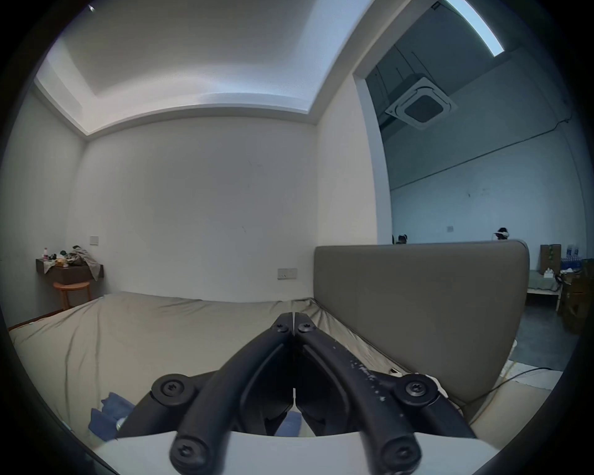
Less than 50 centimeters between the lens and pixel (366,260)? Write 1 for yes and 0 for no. 0
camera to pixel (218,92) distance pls 142.5 centimeters
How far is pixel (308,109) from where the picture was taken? 155.4 centimeters
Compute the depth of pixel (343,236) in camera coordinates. 118.6 centimeters
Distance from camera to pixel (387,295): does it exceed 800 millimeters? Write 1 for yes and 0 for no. 0
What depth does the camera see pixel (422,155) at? 443.2 centimeters
